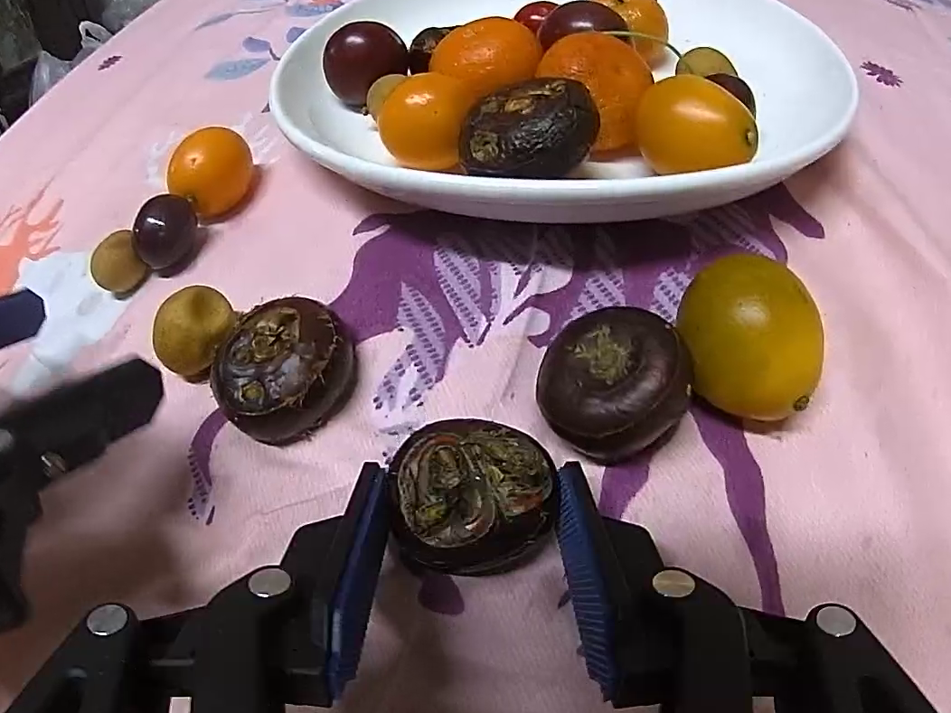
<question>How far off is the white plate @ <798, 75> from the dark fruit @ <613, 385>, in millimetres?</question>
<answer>194 mm or so.</answer>
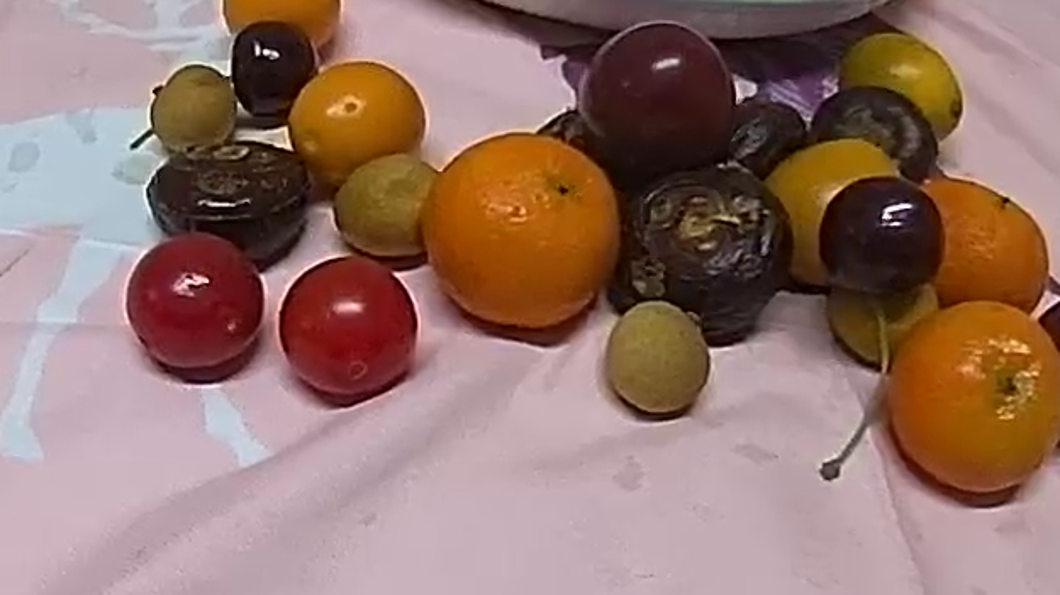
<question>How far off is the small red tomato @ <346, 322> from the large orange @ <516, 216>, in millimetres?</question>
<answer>44 mm or so.</answer>
